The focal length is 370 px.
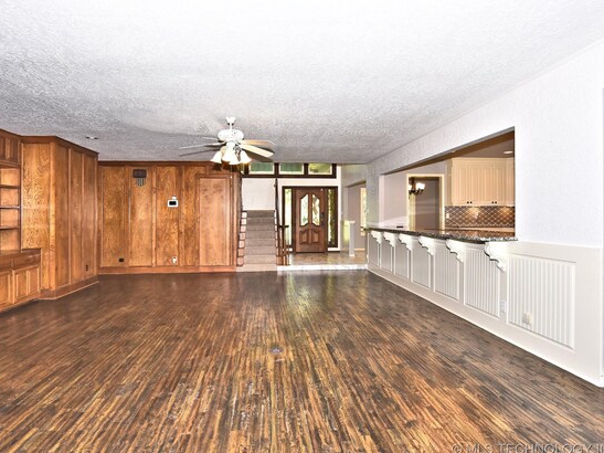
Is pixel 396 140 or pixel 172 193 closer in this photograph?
pixel 396 140

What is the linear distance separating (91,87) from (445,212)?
7.32 meters

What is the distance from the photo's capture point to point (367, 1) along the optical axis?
2.22 m

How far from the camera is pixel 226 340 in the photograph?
388 centimetres

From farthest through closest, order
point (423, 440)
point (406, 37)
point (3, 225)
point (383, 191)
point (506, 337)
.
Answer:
point (383, 191) > point (3, 225) > point (506, 337) > point (406, 37) > point (423, 440)

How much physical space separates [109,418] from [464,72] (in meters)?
3.86

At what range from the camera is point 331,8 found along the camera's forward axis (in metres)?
2.29

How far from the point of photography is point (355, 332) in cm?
414

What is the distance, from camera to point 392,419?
2354 mm

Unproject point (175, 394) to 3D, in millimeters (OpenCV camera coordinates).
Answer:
(-918, 1216, 2695)

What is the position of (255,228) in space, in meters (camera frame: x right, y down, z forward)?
(-1.32, 0.04, 10.59)

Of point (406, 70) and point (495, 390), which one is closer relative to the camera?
point (495, 390)

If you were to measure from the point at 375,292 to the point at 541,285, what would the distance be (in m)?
3.15

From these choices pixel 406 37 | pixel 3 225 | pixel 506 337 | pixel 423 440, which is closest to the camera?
pixel 423 440

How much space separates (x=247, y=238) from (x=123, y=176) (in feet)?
11.1

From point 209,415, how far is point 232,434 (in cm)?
28

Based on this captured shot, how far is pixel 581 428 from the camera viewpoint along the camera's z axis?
88.9 inches

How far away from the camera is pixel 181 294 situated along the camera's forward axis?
6292 millimetres

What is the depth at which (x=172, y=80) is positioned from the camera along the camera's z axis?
3503 mm

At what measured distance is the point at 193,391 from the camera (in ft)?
9.01

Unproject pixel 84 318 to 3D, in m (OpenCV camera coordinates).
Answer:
(-2.81, 1.19, 4.81)

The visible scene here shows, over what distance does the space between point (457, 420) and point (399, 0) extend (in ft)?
8.54

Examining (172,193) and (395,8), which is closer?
(395,8)
